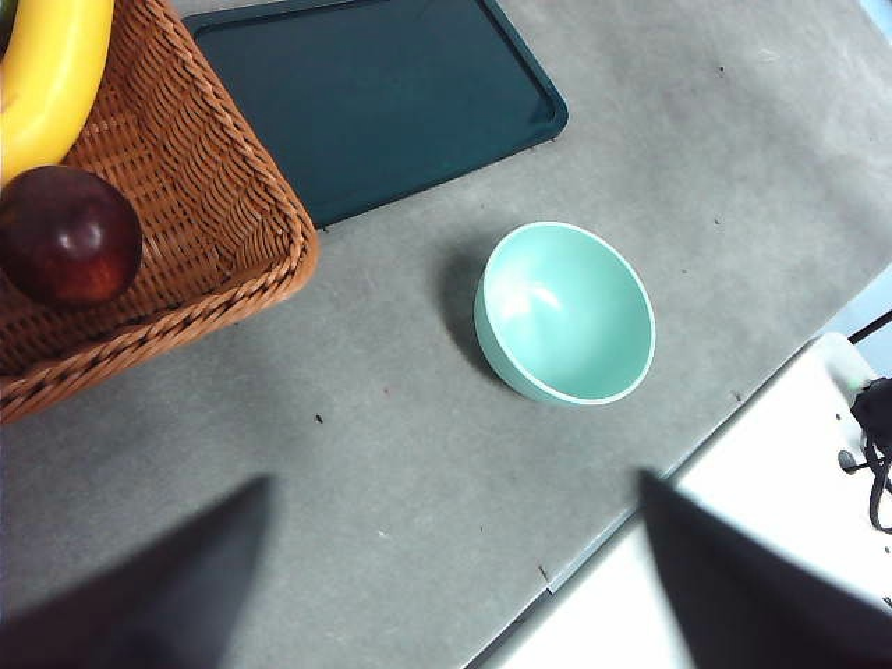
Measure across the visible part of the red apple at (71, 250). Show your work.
Actual size ≈ 6.1 cm
Endpoints: (71, 167), (71, 305)
Apparent size = 305 - 167 = 138 px
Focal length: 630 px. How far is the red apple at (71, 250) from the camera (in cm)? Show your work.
Distance from the camera = focal length · actual size / apparent size = 630 · 6.1 / 138 = 27.8 cm
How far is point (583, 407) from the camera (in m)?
0.430
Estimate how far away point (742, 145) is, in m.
0.612
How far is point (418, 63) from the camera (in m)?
0.479
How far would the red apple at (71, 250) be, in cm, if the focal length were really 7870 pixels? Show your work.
Distance from the camera = focal length · actual size / apparent size = 7870 · 6.1 / 138 = 347.9 cm
